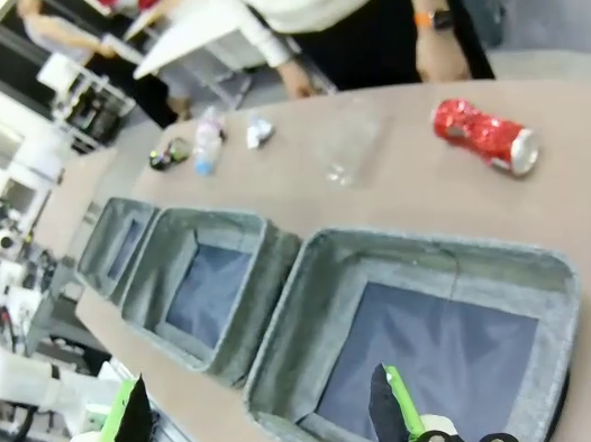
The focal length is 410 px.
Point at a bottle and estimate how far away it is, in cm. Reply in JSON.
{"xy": [209, 131], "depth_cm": 83.6}
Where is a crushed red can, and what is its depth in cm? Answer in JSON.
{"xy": [501, 141], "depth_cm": 34.4}
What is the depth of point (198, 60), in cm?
295.6
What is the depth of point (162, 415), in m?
0.880
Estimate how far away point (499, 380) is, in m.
0.307
